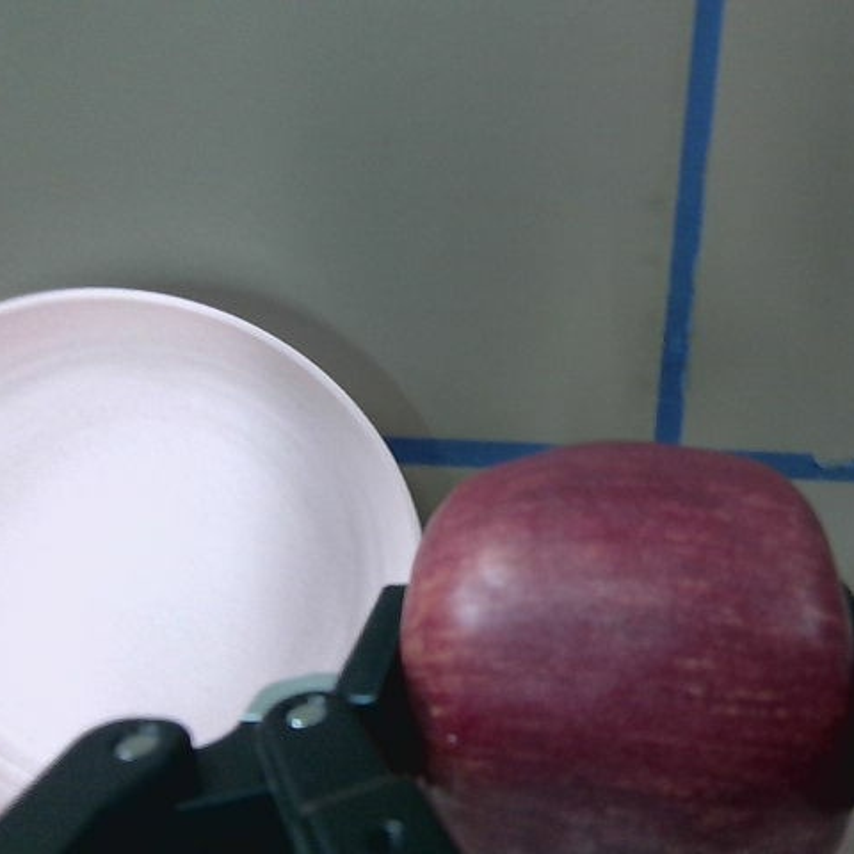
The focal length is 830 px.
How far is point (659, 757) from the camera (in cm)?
10.9
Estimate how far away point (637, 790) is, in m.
0.110
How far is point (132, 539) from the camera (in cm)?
28.6
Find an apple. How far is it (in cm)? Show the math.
Location: (628, 653)
Endpoints: (402, 648), (853, 648)
Apparent size = 853 - 402 = 451 px
True size ≈ 6.6 cm
Depth = focal length · true size / apparent size = 830 · 6.6 / 451 = 12.1 cm
